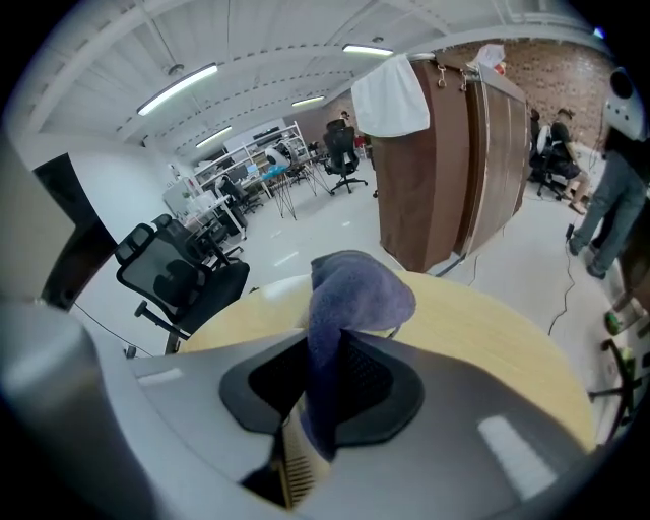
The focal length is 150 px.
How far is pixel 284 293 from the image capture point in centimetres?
22.7

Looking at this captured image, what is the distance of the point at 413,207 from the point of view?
0.547m

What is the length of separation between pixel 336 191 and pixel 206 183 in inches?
156.02

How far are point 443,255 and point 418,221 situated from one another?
0.889 feet

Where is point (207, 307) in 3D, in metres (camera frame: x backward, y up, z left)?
(-0.767, -0.328, 0.732)

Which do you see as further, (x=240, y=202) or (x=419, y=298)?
(x=240, y=202)

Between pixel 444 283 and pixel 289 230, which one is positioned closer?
pixel 444 283

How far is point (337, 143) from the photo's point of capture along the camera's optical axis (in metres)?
1.947

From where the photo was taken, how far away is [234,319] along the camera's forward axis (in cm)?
21.7

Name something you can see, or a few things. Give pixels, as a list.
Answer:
- cloth (355, 288)

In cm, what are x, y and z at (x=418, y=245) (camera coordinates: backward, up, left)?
(-61.5, 3.7, -40.6)

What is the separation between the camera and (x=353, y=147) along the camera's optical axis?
208.5cm

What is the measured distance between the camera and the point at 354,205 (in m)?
2.045

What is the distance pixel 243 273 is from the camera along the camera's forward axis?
2.677ft

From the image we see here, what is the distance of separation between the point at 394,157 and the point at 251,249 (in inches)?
84.39

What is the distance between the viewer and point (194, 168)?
350.3cm

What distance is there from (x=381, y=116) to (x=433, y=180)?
26.9 centimetres

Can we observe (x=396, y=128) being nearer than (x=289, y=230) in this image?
Yes
